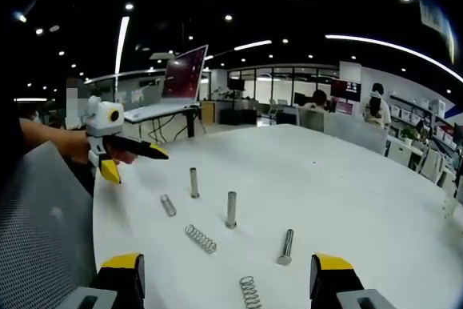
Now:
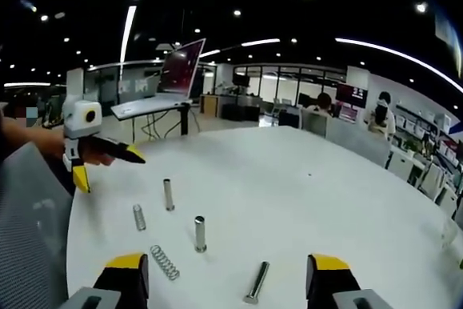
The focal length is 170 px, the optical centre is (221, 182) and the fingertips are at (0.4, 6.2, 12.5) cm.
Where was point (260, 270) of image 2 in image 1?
[287, 236]
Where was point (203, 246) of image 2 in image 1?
[233, 223]
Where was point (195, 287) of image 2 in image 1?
[232, 256]
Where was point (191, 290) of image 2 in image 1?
[229, 259]
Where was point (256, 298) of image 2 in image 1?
[289, 256]
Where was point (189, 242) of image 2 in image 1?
[220, 221]
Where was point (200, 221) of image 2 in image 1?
[232, 195]
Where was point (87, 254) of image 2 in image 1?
[117, 242]
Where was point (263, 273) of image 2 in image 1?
[290, 238]
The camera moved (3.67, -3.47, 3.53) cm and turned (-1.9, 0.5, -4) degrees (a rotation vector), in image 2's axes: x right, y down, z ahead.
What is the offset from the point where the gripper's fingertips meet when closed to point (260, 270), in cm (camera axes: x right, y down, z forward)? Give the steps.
Match in image 1: (287, 236)
Lens distortion: too large to triangulate
Depth ~ 18.6 cm
Right of the camera ~ 4.9 cm
Down from the camera ~ 10.9 cm
Offset = (right, down, depth) - fingertips = (4.9, 10.9, 18.6) - (0.4, 6.2, 12.5) = (4.5, 4.7, 6.1) cm
Between the fingers? no
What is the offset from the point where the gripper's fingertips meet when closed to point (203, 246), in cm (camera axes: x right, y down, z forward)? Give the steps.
Match in image 1: (233, 223)
Lens distortion: too large to triangulate
Depth ~ 21.6 cm
Right of the camera ~ -2.4 cm
Down from the camera ~ 8.6 cm
Offset = (right, down, depth) - fingertips = (-2.4, 8.6, 21.6) - (0.4, 6.2, 12.5) = (-2.8, 2.4, 9.1) cm
Between the fingers? no
